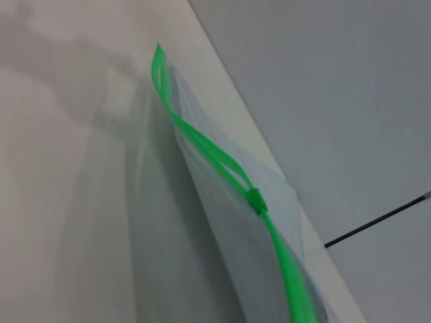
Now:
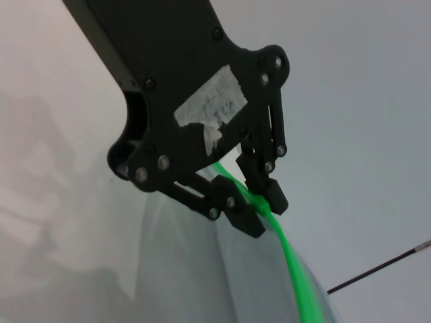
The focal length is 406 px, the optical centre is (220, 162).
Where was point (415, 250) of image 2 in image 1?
[424, 197]
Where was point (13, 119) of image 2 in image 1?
[7, 51]
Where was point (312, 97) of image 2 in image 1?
[321, 41]
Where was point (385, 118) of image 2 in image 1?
[399, 60]
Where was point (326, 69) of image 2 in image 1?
[337, 10]
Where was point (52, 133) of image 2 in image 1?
[48, 68]
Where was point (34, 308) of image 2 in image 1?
[35, 242]
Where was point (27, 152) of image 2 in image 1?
[23, 86]
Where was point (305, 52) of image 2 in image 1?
out of view
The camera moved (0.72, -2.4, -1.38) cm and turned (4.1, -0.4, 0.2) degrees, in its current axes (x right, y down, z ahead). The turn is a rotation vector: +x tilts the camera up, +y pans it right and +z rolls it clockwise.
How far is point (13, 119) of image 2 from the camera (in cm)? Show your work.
Same point in image 1: (7, 51)
Lens distortion: small
With the camera's turn undone = (7, 51) rotated by (-4.1, 0.4, -0.2) degrees = (14, 83)
Parallax in y = 83 - 119 = -36 px
Pixels from centre = 83 - 162 = -79 px
Depth = (focal length · move down - pixels from centre · move ahead) / parallax = (406 · (-2.4) - (-79) · (-1.38)) / (-36) = (-974.4 - 109.02) / (-36) = -1083.42 / (-36) = 30.1 cm
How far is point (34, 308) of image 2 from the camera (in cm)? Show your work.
Same point in image 1: (35, 242)
Lens distortion: small
With the camera's turn undone = (35, 242) rotated by (-4.1, 0.4, -0.2) degrees = (36, 273)
Parallax in y = 273 - 308 = -35 px
Pixels from centre = 273 - 162 = 111 px
Depth = (focal length · move down - pixels from centre · move ahead) / parallax = (406 · (-2.4) - 111 · (-1.38)) / (-35) = (-974.4 - (-153.18)) / (-35) = -821.22 / (-35) = 23.5 cm
